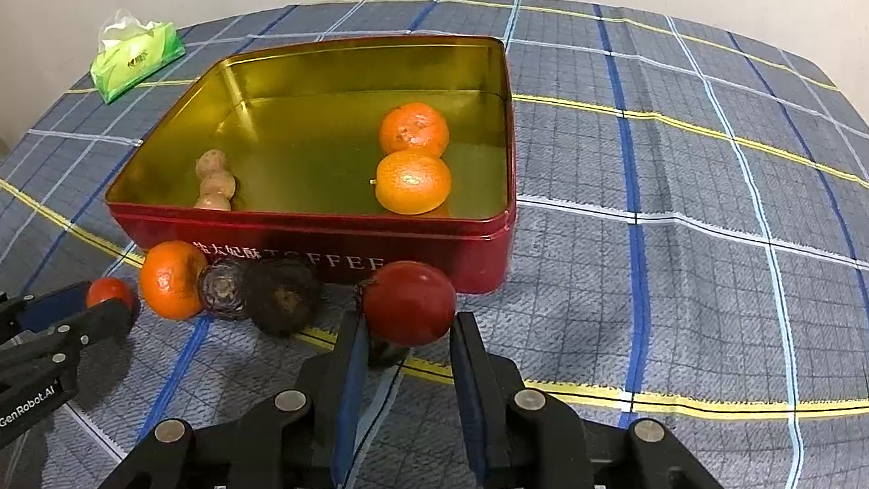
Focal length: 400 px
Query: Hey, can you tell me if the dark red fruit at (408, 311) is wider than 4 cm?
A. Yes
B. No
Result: B
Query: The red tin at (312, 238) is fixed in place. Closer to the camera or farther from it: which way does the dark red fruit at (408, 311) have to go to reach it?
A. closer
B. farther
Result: B
